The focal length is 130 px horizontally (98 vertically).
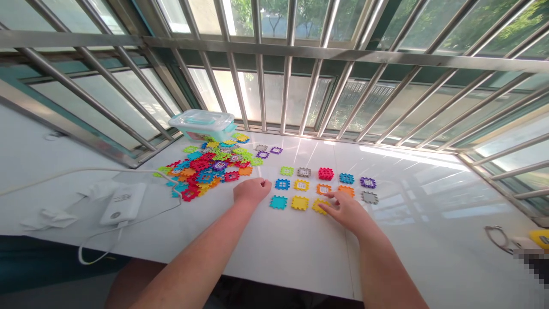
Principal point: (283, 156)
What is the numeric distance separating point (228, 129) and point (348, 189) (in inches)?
23.50

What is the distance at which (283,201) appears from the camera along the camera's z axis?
432 mm

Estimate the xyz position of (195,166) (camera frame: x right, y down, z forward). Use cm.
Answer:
(-33.1, 5.0, 50.1)

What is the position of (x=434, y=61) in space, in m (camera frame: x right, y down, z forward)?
(0.420, -0.347, 0.365)

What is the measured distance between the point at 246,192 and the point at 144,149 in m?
0.560

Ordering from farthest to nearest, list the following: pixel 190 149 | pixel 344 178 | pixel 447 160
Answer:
pixel 447 160 > pixel 190 149 > pixel 344 178

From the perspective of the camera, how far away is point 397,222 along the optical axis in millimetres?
1026

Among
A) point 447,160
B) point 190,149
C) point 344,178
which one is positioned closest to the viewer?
point 344,178

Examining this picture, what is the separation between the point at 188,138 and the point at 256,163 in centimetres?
40.3

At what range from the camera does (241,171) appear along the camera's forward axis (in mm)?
519

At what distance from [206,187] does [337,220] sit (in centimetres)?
42.8

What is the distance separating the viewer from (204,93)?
5.652ft

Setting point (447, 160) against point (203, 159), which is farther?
point (447, 160)

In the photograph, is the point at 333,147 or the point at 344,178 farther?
the point at 333,147

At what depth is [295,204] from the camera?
1.386 ft

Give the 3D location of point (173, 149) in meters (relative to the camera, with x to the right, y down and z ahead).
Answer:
(-0.500, -0.042, 0.609)

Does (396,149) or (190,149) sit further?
(396,149)

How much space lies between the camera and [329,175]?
1.638ft

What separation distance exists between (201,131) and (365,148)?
804 mm

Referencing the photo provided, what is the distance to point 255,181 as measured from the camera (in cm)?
42.5

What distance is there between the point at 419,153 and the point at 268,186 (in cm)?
84.5

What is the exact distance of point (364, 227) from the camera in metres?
0.306

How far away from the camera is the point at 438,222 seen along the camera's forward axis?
78.3 centimetres
